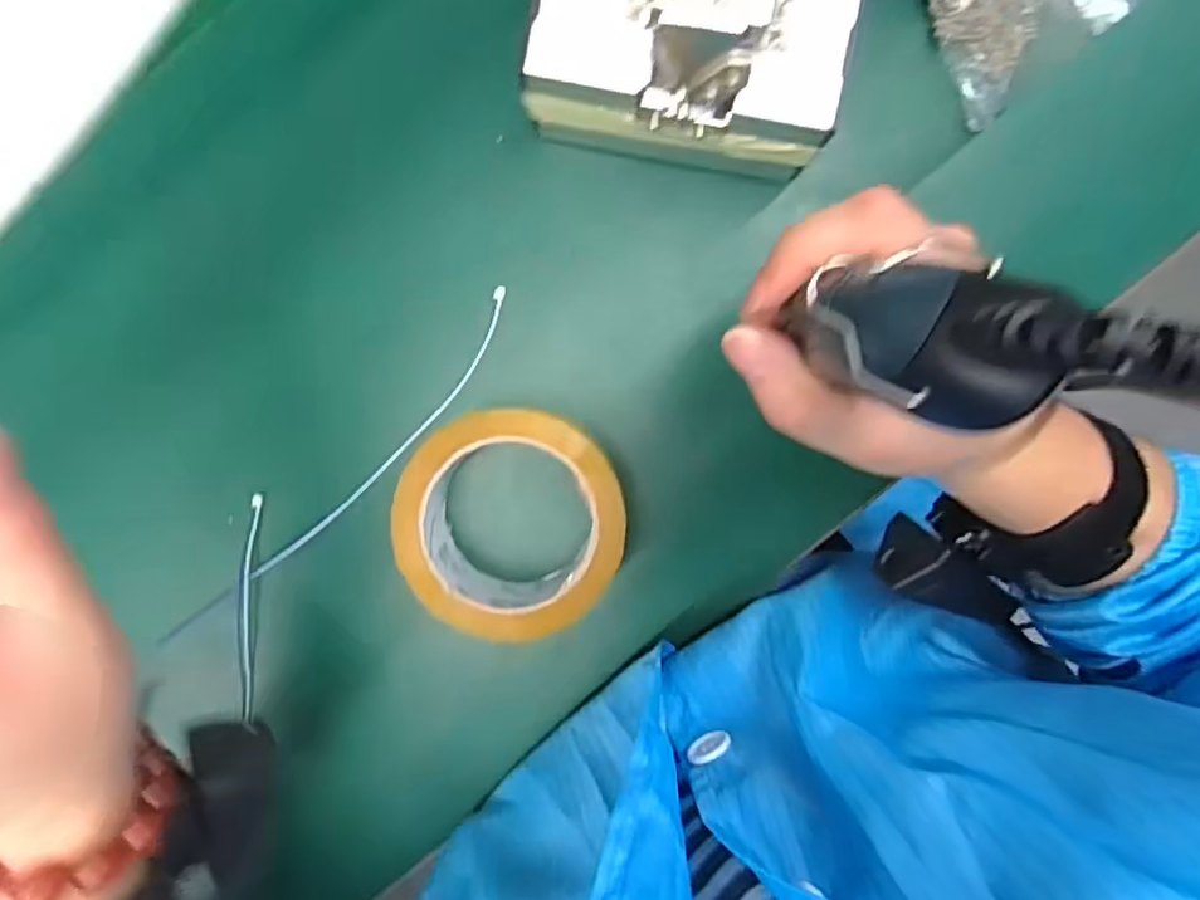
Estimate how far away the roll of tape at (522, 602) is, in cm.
36.4
